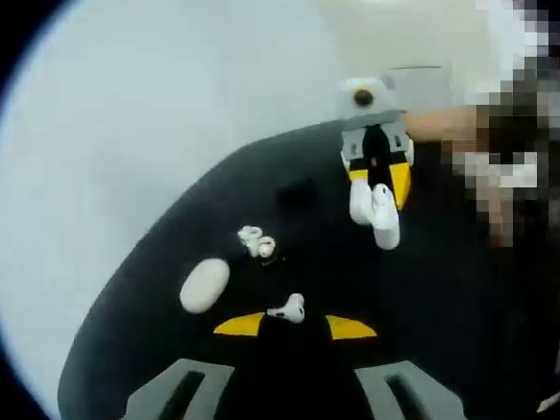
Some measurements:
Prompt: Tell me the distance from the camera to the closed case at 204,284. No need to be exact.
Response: 0.17 meters

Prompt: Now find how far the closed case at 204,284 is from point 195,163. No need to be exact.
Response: 0.58 meters

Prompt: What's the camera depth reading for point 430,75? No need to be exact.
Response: 0.42 meters

